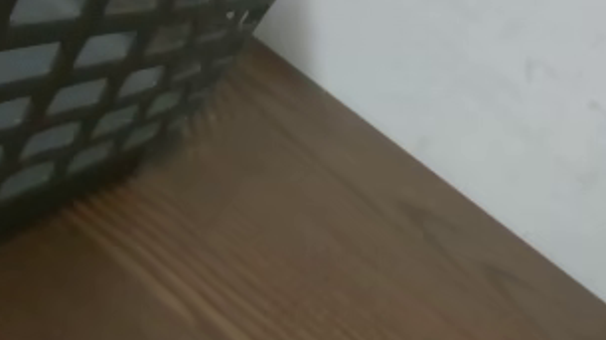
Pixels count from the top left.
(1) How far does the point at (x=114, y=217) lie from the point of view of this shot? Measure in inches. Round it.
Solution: Roughly 14in
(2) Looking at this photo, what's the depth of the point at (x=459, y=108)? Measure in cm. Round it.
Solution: Roughly 60cm
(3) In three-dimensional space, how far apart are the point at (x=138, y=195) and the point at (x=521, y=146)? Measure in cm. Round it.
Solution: Roughly 37cm
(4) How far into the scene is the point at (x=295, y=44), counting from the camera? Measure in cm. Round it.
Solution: Roughly 64cm
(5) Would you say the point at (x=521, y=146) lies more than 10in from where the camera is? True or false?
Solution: True
